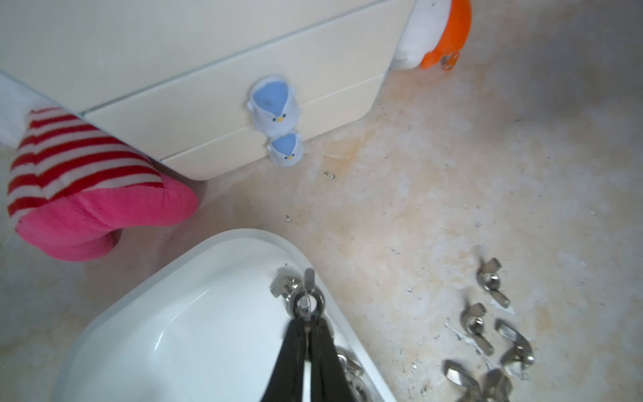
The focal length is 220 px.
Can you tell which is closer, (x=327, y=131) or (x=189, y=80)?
(x=189, y=80)

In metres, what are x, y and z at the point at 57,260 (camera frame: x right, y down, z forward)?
(-0.228, 0.049, 0.199)

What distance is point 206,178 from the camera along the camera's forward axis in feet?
0.65

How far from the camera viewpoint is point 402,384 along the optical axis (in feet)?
0.58

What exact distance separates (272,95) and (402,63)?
0.13 metres

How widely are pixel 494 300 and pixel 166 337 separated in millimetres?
271

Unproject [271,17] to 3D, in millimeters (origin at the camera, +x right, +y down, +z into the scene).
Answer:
(-18, -74, 96)

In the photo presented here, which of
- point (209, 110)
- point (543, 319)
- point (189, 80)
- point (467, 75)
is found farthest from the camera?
point (467, 75)

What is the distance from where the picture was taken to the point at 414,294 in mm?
187

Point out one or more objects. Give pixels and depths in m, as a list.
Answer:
- storage box [208,250]: 0.135 m

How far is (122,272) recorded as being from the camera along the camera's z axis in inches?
7.71

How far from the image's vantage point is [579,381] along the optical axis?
17.4 cm

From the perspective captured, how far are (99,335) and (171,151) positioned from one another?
111 mm

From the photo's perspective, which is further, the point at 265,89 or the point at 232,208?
the point at 232,208

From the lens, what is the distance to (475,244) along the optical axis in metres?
0.19

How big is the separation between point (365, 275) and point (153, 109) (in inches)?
7.01

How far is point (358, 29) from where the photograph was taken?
118 mm

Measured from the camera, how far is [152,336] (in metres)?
0.18
